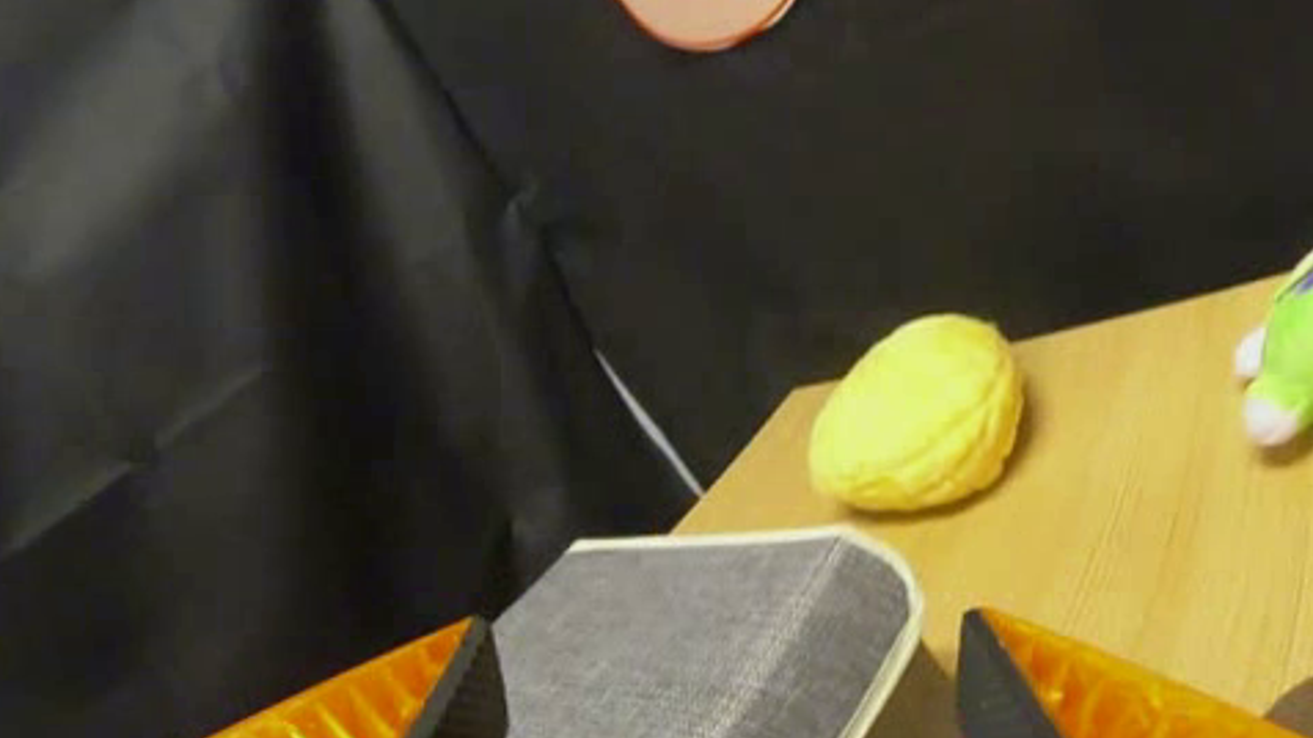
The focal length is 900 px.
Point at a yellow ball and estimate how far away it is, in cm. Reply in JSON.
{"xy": [915, 428], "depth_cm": 58.0}
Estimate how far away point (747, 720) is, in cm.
27.1
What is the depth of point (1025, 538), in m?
0.531
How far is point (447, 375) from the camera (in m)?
1.069
